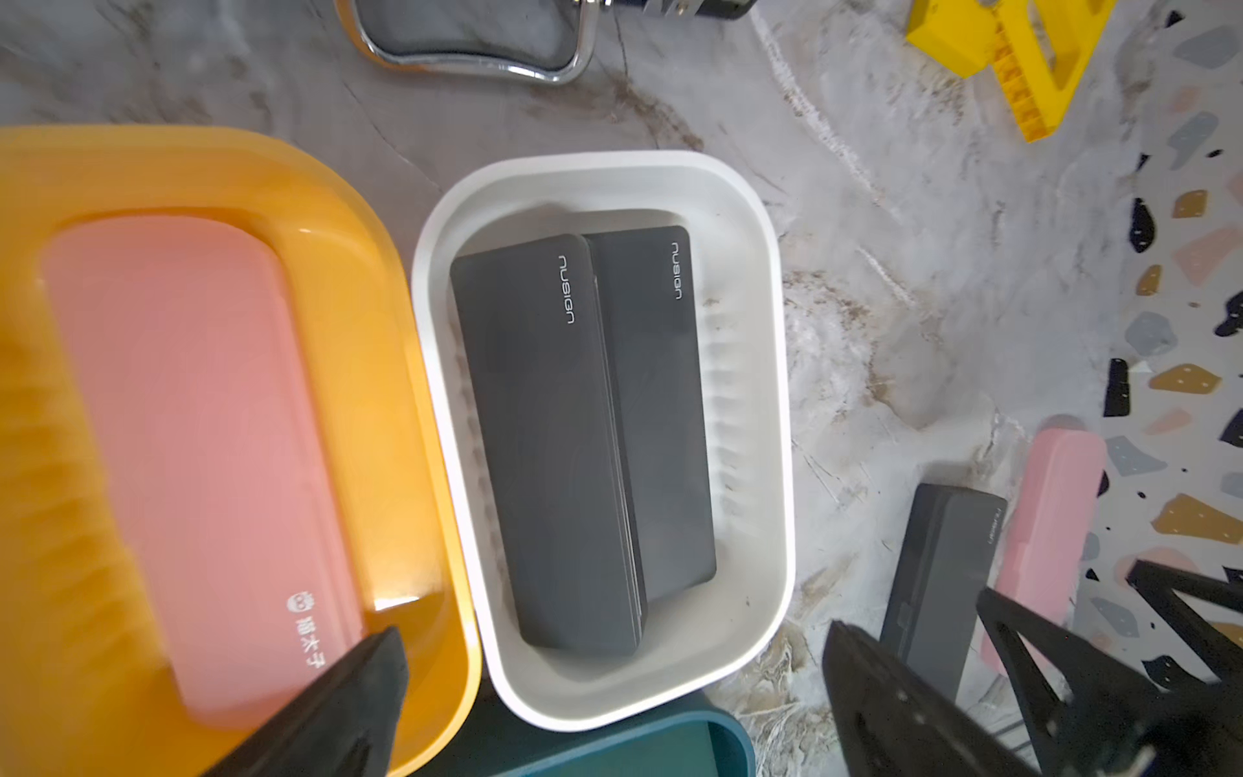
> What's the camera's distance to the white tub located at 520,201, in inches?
roughly 7.3 inches
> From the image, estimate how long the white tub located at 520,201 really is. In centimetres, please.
roughly 24.7 centimetres
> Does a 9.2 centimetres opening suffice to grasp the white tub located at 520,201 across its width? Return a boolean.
false
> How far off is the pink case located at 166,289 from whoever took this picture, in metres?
roughly 0.173 metres
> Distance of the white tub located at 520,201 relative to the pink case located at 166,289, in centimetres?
roughly 14.3 centimetres
